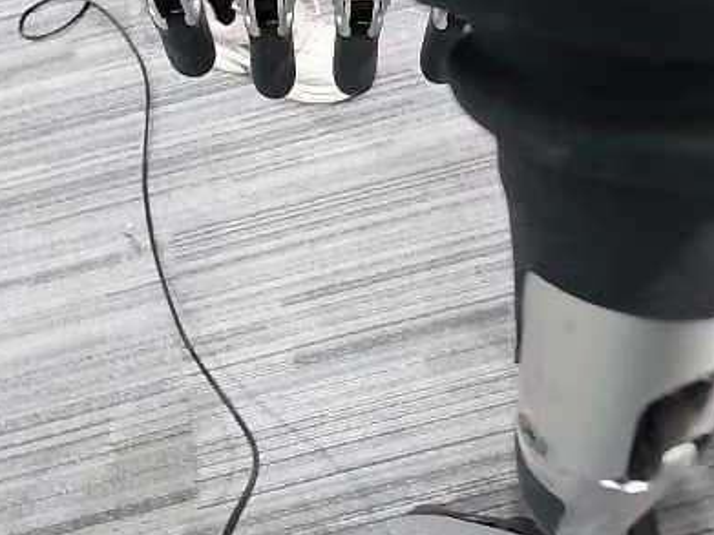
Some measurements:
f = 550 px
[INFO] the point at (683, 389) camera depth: 3.1 inches
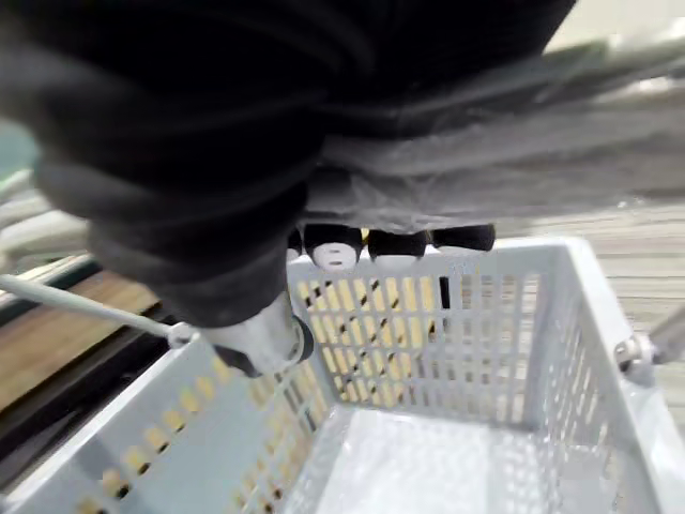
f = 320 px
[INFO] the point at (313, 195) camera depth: 3.1 inches
